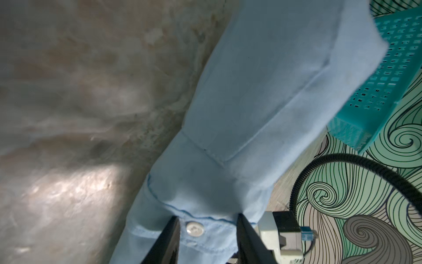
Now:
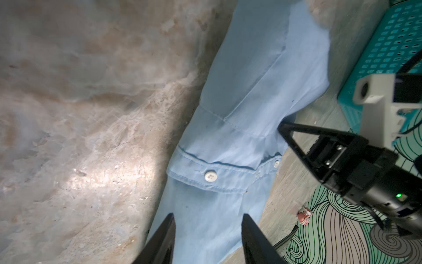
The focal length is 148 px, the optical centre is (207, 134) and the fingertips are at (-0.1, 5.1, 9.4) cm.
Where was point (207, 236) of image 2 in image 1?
out of view
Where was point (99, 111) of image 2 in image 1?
[50, 160]
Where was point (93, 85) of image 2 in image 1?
[36, 125]
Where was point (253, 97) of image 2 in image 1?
[271, 133]
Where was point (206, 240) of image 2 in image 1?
out of view
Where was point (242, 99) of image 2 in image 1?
[252, 135]
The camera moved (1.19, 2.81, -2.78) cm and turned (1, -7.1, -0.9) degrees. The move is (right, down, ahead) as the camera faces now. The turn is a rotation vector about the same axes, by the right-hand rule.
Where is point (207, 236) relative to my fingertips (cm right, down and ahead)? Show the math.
Match in image 1: out of view, so can't triangulate
Depth by eye ≈ 16.7 cm
Right of the camera ≈ 0.0 cm
Down from the camera ≈ 10.7 cm
Offset = (right, down, depth) − fingertips = (0.0, 10.7, 16.7) − (-0.1, 5.1, 9.4) = (0.1, 5.6, 7.3) cm
Between the fingers? no
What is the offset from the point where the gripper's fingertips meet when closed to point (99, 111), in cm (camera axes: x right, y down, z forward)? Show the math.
Match in image 1: (50, 160)
Lens distortion: small
With the camera's turn undone = (50, 160) rotated by (-1, 7.1, 0.9) degrees = (84, 158)
Shift in y = 158 − 111 = 47 px
Pixels from centre = 158 − 134 = 24 px
Depth = (focal length × move down − pixels from centre × move ahead) / shift = (148 × 2.81 − 24 × (-2.78)) / 47 = (415.88 − (-66.72)) / 47 = 482.6 / 47 = 10.3 cm
Right of the camera = (x − centre x) × depth / focal length = (99 − 207) × 10.3 / 148 = -7.5 cm
Down from the camera = (y − centre y) × depth / focal length = (111 − 134) × 10.3 / 148 = -1.6 cm
Offset = (right, down, depth) − fingertips = (-7.5, -1.6, 10.3) − (-0.1, 5.1, 9.4) = (-7.4, -6.7, 0.9) cm
Between the fingers? no
